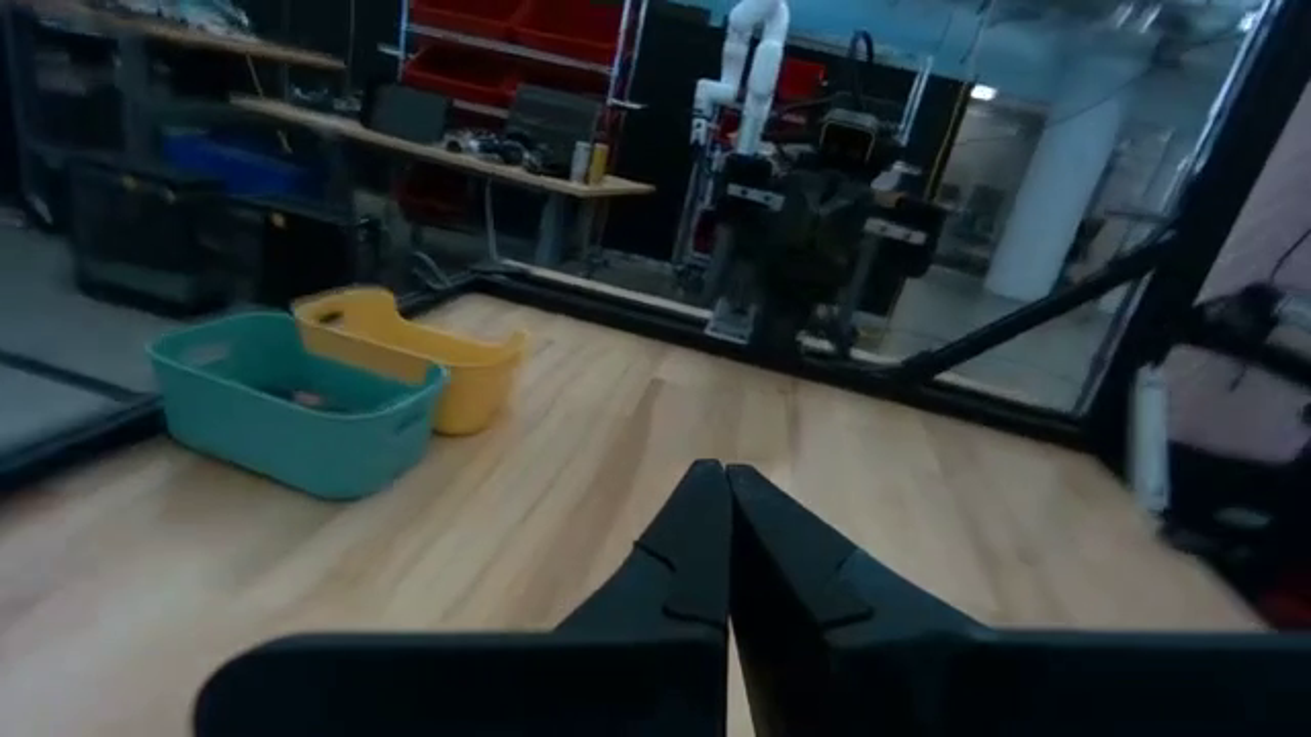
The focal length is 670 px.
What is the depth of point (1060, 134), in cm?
382.2
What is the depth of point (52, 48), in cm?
277.6
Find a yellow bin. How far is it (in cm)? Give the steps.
Position in the image: (466, 416)
Edges: (300, 325), (509, 391)
Size in pixels = sqrt((509 - 300)^2 + (391 - 325)^2) = 219 px
True size: about 14.8 cm
Depth = focal length * true size / size in pixels = 670 * 14.8 / 219 = 45.3 cm
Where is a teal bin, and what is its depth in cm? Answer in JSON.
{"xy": [298, 416], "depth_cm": 34.8}
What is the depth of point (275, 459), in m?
0.367
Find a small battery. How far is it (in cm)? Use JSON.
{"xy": [580, 162], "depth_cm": 256.0}
